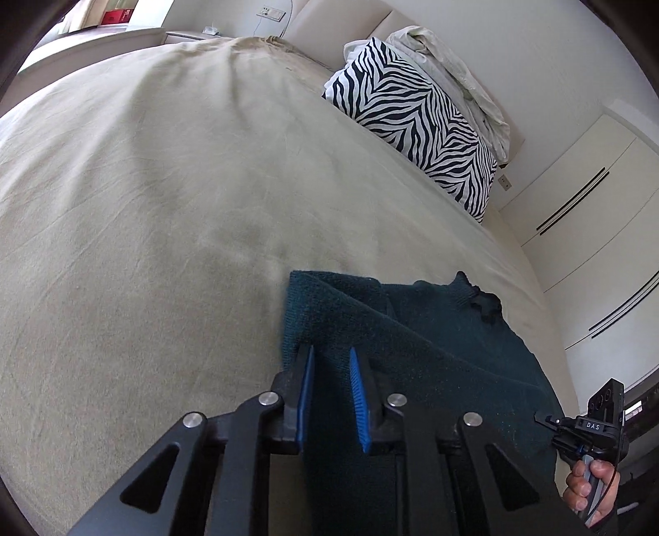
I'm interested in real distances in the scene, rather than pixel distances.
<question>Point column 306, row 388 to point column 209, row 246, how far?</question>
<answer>about 3.2 in</answer>
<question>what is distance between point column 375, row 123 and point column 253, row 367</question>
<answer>about 23.1 in</answer>
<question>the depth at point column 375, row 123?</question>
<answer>about 19.5 in</answer>
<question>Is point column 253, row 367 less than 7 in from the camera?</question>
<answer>yes</answer>
